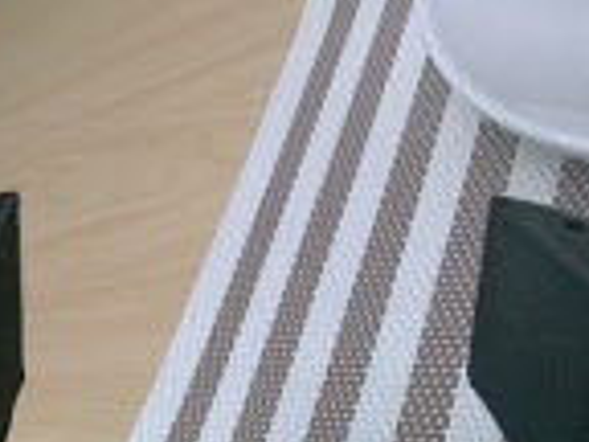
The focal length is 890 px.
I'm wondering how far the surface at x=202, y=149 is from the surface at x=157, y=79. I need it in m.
0.071 metres
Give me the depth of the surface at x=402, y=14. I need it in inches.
10.0 inches
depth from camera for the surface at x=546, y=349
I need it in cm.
9.1 centimetres
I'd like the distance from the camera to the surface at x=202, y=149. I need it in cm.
29.3 centimetres
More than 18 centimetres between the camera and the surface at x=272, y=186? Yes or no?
yes
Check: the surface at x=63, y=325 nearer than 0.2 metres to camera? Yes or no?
no
